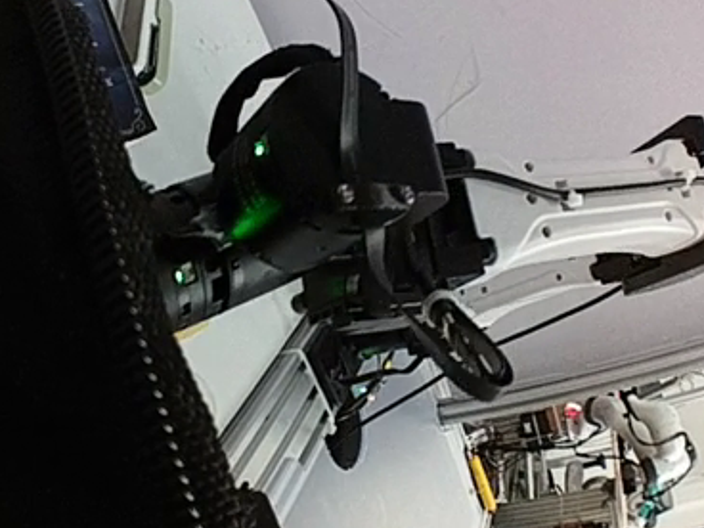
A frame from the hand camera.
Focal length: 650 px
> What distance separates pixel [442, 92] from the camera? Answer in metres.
Depth: 0.768 metres.
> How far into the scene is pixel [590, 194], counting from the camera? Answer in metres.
Estimated at 0.352 metres.
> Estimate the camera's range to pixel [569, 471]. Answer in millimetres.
I'd say 3079 millimetres.
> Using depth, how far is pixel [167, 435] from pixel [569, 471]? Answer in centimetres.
approx 336.2 centimetres
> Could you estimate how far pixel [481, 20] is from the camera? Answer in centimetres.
The depth is 71.9 centimetres.
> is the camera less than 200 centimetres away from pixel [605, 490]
No.
